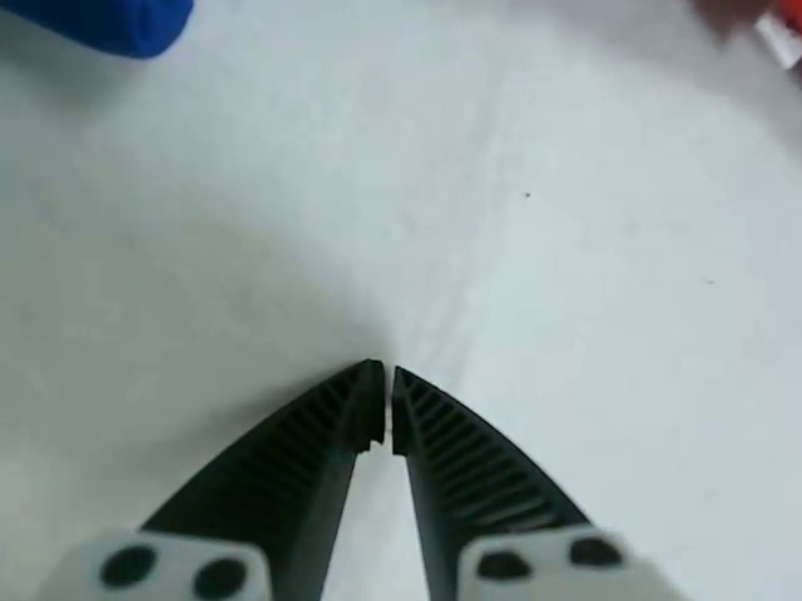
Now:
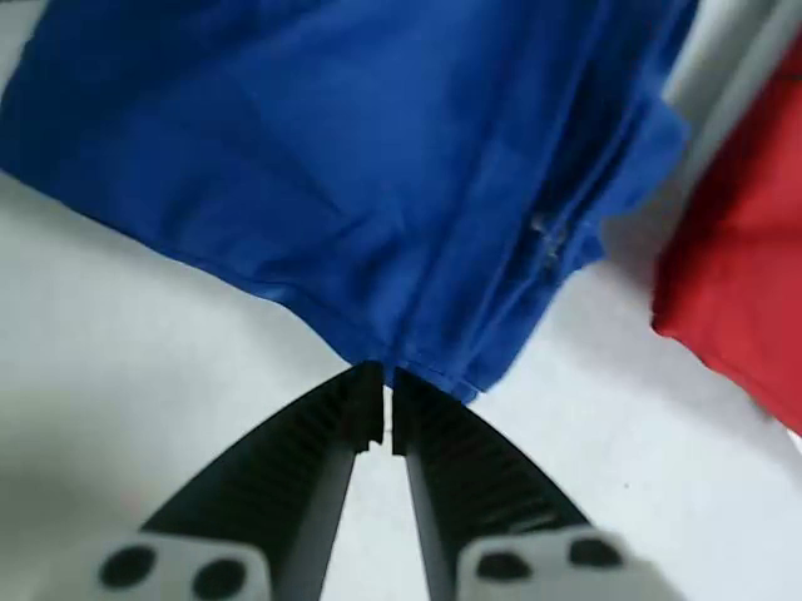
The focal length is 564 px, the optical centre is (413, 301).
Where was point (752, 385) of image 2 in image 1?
out of view
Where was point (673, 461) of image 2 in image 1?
[589, 152]
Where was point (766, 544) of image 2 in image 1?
[746, 260]
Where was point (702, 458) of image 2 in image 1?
[631, 139]
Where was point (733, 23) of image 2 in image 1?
out of view
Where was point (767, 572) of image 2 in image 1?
[755, 303]
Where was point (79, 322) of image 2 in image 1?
out of view
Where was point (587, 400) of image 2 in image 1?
[425, 65]
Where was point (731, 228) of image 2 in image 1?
out of view
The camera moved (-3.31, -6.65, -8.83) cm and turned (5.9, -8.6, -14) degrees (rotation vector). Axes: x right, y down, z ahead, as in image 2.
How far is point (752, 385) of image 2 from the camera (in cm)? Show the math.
In image 1: out of view, so can't triangulate
Depth ≈ 17.4 cm
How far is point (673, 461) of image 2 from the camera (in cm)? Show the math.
In image 1: (589, 152)
Lens distortion: small
Without the rotation = (589, 152) rotated by (-5.9, 8.6, 14) degrees = (708, 264)
Disparity in y = 264 - 461 = -197 px
Pixels from centre = 264 - 301 = -37 px
Depth = (focal length × move down - pixels from centre × move ahead) / disparity = (564 × (-6.65) - (-37) × (-8.83)) / (-197) = (-3750.6 - 326.71) / (-197) = -4077.31 / (-197) = 20.7 cm
